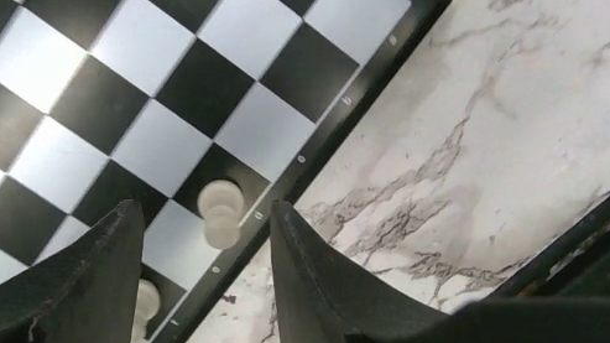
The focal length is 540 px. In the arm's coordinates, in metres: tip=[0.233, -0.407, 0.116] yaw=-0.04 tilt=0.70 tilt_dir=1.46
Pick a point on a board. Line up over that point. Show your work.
Board: at (100, 22)
Where the gripper would land: (202, 155)
Gap right in the image ≈ -0.040 m
Gap up in the image ≈ 0.055 m
Image right, in the arm's axes = (cos(yaw), sin(yaw)) = (cos(-0.04), sin(-0.04)) = (0.999, -0.040)
Image up, in the arm's axes = (-sin(yaw), cos(yaw)) = (0.040, 0.999)
Move = gap right · image right + gap up · image up = -0.040 · (0.999, -0.040) + 0.055 · (0.040, 0.999) = (-0.038, 0.057) m
Target = tip + move = (0.233, -0.407) + (-0.038, 0.057) = (0.195, -0.350) m
Distance to move = √((-0.038)² + 0.057²) = 0.069 m
Lined up to begin with (within 0.02 m)? 0.069 ≥ 0.02, so no
